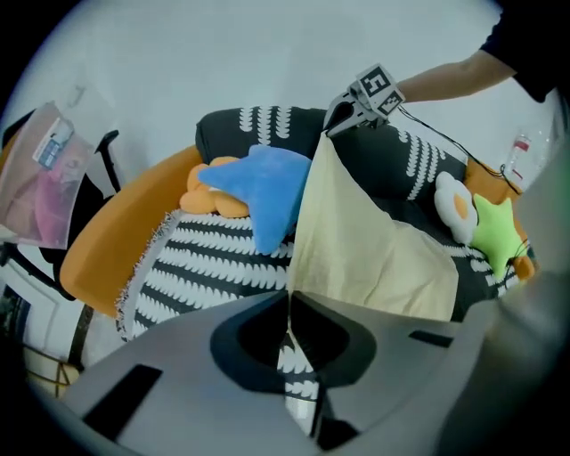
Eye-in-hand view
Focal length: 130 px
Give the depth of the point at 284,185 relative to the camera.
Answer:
roughly 262 mm
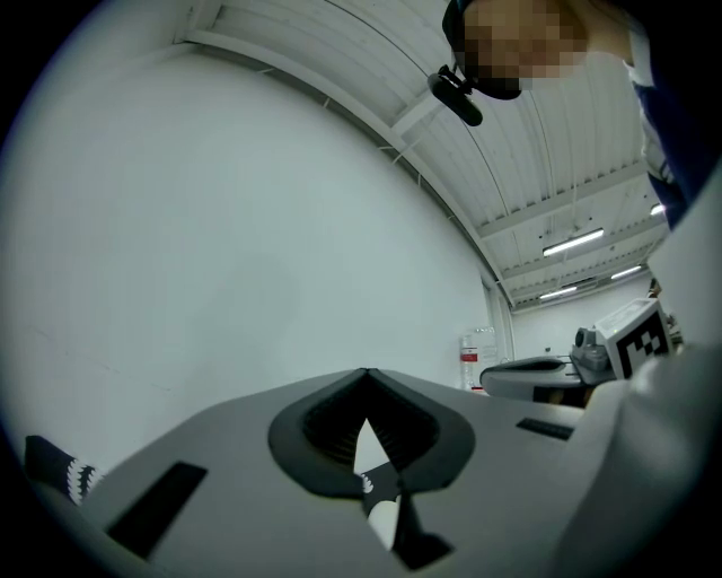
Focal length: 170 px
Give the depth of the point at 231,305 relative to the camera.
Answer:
roughly 383 mm
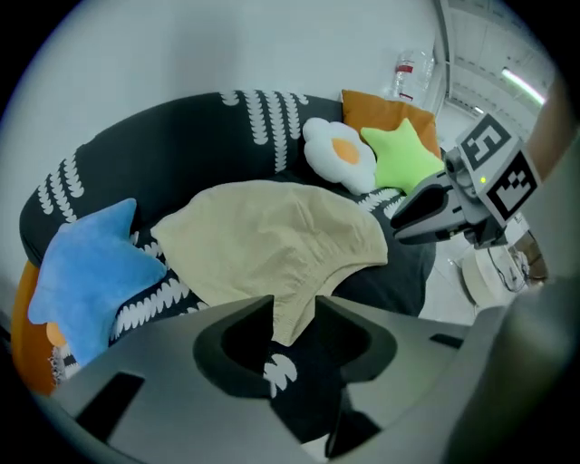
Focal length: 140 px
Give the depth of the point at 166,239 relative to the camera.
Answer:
roughly 217 mm
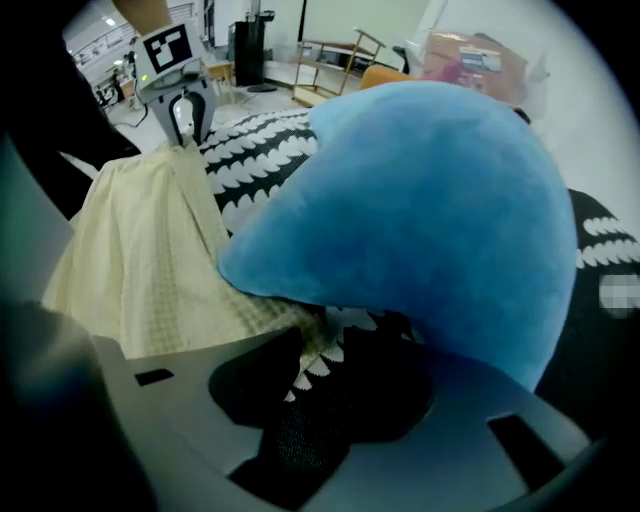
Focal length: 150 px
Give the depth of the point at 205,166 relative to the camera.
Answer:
roughly 159 mm
